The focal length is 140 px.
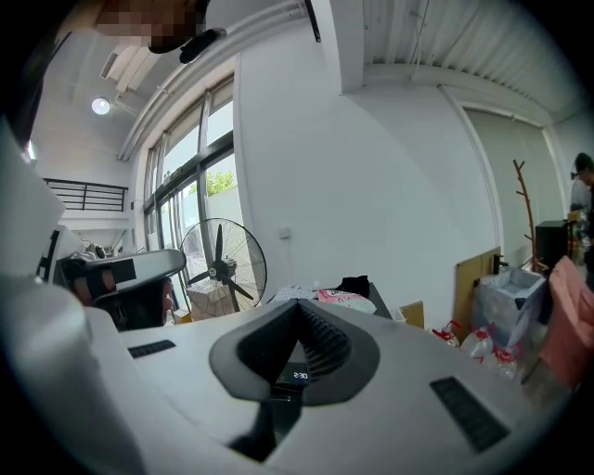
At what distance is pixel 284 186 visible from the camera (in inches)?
55.43

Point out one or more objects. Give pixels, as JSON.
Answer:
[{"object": "standing fan", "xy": [221, 263]}]

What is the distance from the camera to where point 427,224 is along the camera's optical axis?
105.7cm

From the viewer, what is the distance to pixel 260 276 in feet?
4.02

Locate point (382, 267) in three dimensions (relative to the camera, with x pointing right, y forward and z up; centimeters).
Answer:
(80.4, 118.8, -32.4)

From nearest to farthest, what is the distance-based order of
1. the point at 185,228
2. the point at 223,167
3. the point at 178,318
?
the point at 178,318 < the point at 223,167 < the point at 185,228

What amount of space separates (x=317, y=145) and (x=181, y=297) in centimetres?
403.2

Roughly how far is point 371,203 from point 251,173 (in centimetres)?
133.6

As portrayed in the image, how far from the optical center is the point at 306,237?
1369 millimetres

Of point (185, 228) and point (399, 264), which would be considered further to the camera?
point (185, 228)

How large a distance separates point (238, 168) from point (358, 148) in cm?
138.4

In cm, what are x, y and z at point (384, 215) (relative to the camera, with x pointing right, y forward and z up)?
(80.2, 116.9, 16.4)

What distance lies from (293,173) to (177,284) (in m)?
3.53

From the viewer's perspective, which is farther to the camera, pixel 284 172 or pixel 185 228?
pixel 185 228

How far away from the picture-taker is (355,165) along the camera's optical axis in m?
1.21

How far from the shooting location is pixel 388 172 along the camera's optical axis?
3.730 feet

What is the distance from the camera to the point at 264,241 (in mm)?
1499

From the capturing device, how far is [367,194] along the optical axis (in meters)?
1.20
